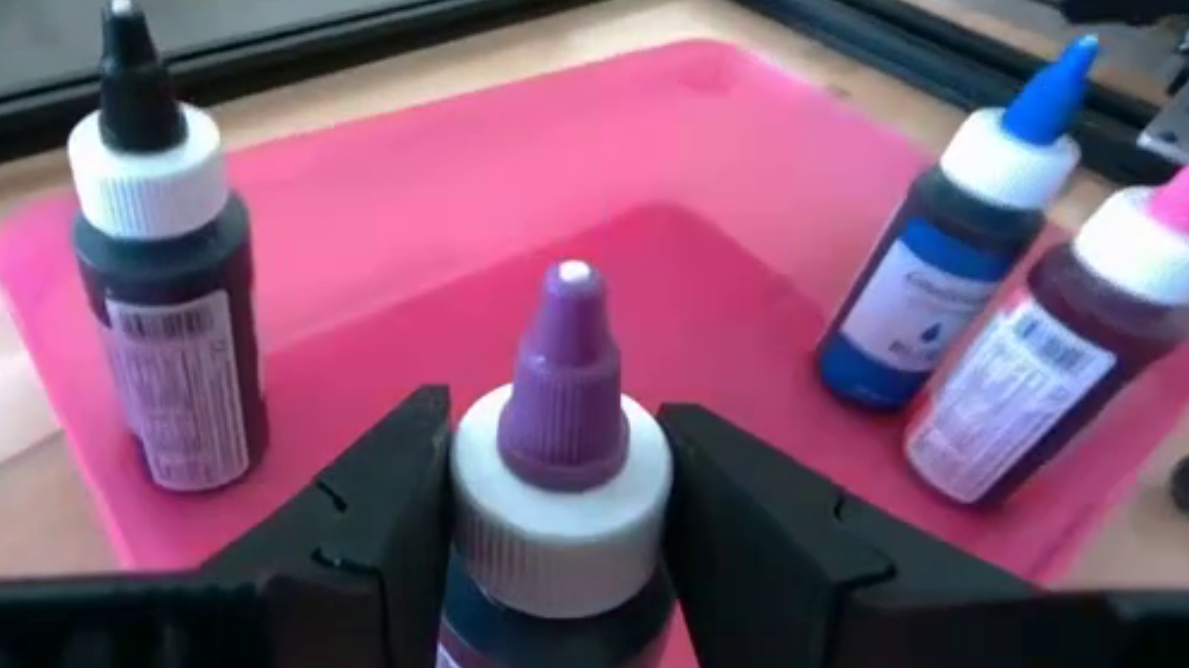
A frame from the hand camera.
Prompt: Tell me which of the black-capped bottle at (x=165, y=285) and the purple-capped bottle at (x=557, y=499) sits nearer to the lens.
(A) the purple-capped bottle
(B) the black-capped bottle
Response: A

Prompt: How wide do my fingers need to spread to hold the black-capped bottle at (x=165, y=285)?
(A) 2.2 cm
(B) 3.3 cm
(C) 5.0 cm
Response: B

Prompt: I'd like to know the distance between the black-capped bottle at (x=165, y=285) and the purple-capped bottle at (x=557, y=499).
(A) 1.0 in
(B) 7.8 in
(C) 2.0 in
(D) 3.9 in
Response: D

